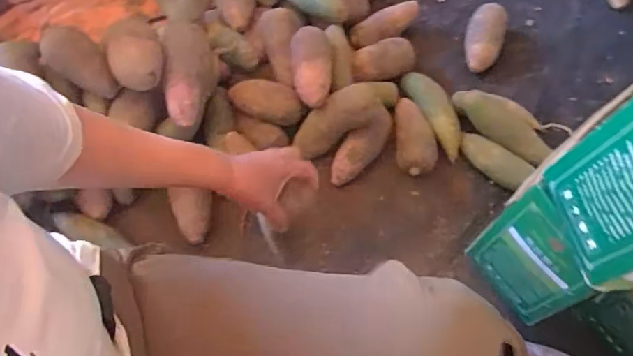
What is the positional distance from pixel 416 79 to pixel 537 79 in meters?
0.274

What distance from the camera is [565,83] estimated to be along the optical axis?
996 mm

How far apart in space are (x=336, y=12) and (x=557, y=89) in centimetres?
48.0

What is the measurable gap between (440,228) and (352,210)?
15.8 centimetres

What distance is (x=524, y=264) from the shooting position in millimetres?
652

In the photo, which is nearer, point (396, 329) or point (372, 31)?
point (396, 329)

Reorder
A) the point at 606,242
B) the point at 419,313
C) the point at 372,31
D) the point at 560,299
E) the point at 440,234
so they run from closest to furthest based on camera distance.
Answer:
the point at 419,313 < the point at 606,242 < the point at 560,299 < the point at 440,234 < the point at 372,31

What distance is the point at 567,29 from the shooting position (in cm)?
105.7

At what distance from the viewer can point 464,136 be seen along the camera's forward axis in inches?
35.82

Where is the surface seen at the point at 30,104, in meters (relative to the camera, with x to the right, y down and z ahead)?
(-0.187, -0.048, 0.342)

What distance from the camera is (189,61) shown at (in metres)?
0.793

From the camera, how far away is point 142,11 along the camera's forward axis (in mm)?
1083

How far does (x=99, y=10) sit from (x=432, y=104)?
2.323 feet

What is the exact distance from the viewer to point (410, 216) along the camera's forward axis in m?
0.879

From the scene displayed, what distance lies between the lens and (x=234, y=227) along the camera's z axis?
86.1cm

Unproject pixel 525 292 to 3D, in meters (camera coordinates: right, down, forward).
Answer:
(0.297, 0.163, 0.687)

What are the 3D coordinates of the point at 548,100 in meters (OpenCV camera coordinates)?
(0.475, -0.158, 0.985)

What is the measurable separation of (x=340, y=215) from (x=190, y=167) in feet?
1.372

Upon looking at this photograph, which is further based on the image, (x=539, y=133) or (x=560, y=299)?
(x=539, y=133)

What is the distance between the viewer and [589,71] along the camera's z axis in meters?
0.996

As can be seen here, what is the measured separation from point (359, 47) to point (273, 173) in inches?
20.08

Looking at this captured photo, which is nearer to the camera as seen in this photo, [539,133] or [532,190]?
[532,190]

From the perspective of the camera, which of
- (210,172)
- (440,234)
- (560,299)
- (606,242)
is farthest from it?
(440,234)
